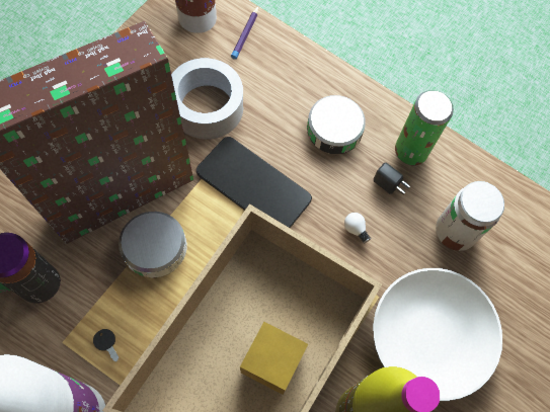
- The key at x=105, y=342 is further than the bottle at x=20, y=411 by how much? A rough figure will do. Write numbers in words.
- Twenty-seven centimetres
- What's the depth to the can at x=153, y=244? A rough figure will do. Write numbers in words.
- Eighty-four centimetres
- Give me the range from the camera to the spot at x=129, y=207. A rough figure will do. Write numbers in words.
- Eighty-eight centimetres
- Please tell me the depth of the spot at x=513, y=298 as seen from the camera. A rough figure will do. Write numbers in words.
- Eighty-six centimetres
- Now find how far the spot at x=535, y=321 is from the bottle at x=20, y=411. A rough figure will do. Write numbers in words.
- Sixty-six centimetres
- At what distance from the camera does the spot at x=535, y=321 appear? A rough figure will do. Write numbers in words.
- Eighty-five centimetres
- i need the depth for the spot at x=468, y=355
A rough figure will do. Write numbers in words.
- Eighty-two centimetres
